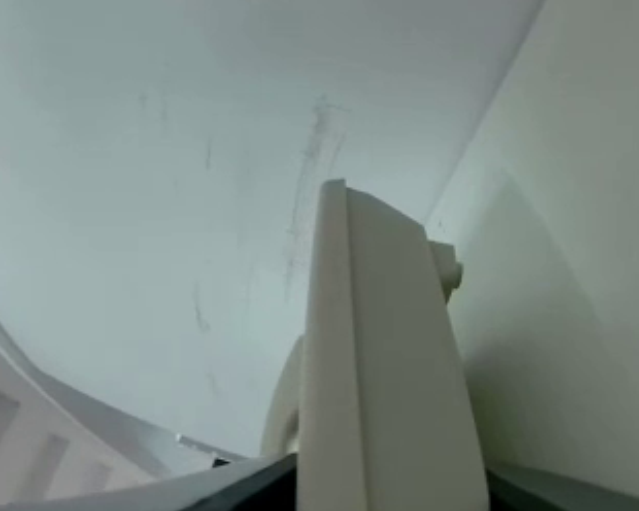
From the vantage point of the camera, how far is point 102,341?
0.77 meters

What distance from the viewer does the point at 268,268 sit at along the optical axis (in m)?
0.45

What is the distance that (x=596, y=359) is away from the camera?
0.280 feet

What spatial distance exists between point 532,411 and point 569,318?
45 millimetres

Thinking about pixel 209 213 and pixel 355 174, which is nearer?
pixel 355 174

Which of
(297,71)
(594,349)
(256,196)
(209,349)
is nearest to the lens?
(594,349)

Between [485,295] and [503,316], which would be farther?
[485,295]

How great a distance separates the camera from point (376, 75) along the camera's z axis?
264 millimetres

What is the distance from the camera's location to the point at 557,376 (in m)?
0.10

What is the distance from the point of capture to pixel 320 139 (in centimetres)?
31.5

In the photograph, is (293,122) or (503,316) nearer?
(503,316)

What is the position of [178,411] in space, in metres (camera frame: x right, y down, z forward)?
(-0.517, 0.529, 0.993)

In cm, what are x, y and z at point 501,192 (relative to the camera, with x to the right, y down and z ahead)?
(12.5, -4.8, 19.5)

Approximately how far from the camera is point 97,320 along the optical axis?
27.42 inches

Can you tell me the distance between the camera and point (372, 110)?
284 mm

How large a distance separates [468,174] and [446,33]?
4.85 inches

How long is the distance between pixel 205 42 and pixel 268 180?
157 millimetres

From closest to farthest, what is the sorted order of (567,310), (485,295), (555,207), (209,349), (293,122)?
(567,310), (555,207), (485,295), (293,122), (209,349)

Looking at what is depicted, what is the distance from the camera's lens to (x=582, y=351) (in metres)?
0.09

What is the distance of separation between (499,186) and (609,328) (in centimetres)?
14.1

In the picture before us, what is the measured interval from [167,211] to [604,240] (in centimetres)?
46.4

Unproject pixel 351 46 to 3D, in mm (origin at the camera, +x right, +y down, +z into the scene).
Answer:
(22, -185, 255)

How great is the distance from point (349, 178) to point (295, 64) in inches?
4.84
